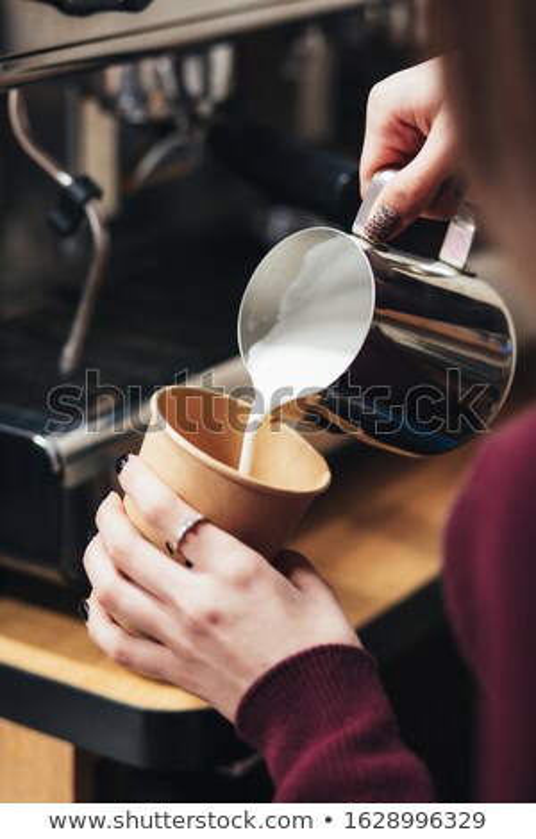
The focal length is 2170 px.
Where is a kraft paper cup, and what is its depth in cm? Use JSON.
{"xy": [213, 468], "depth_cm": 91.0}
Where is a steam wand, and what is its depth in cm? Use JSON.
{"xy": [67, 225], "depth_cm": 118.2}
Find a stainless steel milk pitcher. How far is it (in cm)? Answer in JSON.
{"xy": [397, 334], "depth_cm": 94.5}
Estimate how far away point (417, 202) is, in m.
0.990
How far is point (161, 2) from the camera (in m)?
1.123
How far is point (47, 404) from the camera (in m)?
1.108
